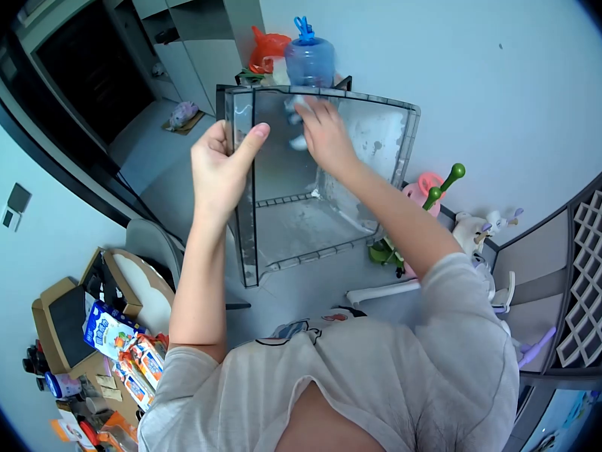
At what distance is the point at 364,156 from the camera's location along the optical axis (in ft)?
1.429

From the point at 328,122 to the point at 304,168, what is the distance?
23.6cm

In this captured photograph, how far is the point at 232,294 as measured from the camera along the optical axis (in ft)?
4.446

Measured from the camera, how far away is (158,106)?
7.611 ft

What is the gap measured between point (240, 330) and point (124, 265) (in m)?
0.981

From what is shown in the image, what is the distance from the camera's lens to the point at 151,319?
0.654 metres

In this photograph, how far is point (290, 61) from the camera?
0.925 metres

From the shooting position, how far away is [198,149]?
0.216 meters

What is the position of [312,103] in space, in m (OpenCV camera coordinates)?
(0.020, -0.213, 0.364)

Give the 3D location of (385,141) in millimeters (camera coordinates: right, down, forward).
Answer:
(157, -156, 388)

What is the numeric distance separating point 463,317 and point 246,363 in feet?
0.838

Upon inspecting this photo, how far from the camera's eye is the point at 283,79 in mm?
1034

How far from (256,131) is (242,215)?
109 millimetres

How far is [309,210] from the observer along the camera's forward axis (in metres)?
0.543

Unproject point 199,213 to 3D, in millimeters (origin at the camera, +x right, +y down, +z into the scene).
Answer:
(-112, -13, 239)

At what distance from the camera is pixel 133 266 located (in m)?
0.740
